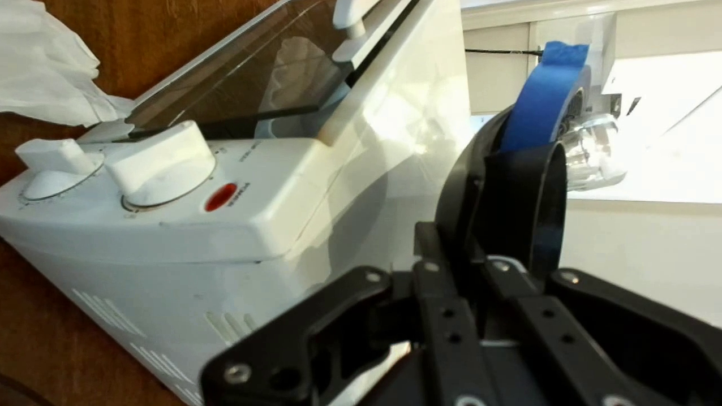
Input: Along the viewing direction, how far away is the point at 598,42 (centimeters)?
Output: 298.7 centimeters.
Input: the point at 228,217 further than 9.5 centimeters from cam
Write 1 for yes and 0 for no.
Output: 1
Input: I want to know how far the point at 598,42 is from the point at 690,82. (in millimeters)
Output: 706 millimeters.
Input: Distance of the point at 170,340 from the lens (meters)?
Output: 0.227 meters.
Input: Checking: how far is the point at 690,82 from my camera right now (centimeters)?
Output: 295.5 centimeters.
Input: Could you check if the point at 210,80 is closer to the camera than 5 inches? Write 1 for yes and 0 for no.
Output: 0
